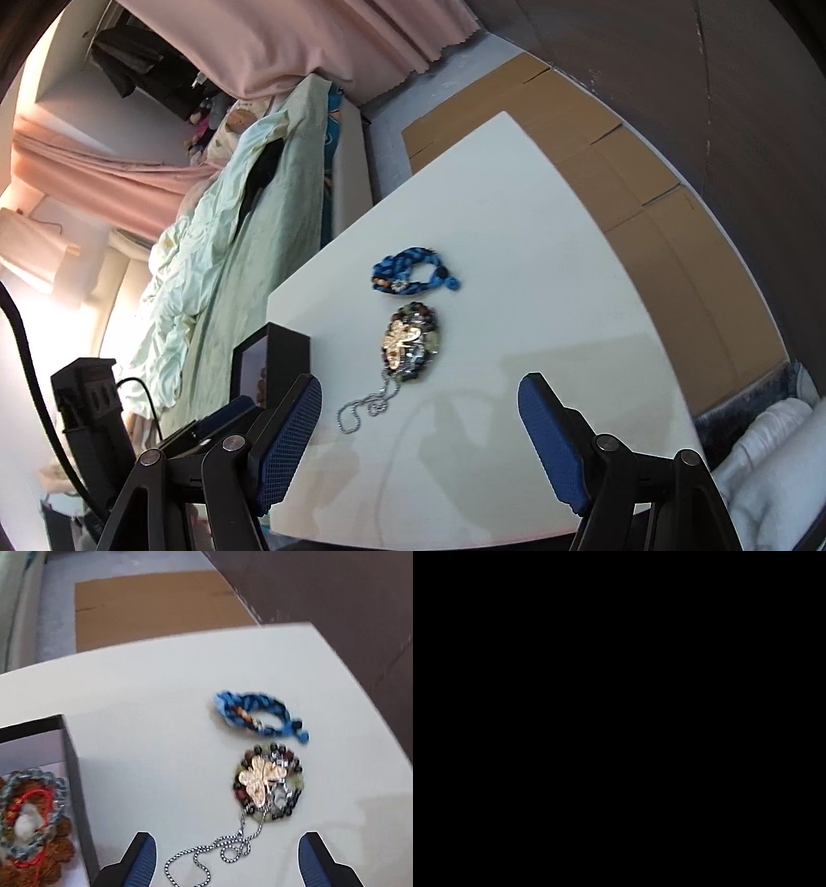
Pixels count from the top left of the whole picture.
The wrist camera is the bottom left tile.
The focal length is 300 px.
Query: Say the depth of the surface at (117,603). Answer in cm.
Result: about 108.6 cm
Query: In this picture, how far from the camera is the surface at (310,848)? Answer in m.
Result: about 0.095 m
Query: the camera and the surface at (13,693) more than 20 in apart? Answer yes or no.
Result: no
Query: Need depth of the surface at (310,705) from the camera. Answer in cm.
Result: about 29.9 cm
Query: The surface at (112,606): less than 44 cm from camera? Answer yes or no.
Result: no
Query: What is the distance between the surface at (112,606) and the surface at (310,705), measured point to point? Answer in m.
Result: about 1.010 m
